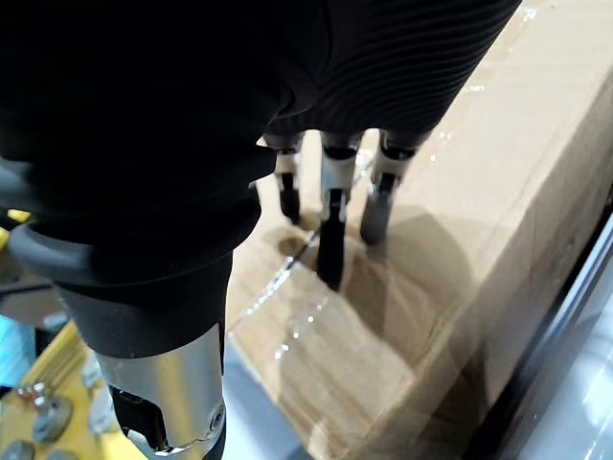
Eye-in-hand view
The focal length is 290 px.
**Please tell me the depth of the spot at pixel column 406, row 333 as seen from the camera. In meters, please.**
It's roughly 0.11 m from the lens.

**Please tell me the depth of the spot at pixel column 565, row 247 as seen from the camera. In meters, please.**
It's roughly 0.16 m from the lens.

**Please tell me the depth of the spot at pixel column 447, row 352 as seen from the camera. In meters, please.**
It's roughly 0.11 m from the lens.

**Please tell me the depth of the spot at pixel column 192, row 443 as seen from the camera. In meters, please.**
It's roughly 0.08 m from the lens.

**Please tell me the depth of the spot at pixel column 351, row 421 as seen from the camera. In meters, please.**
It's roughly 0.11 m from the lens.

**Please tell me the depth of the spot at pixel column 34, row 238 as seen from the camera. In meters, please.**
It's roughly 0.05 m from the lens.

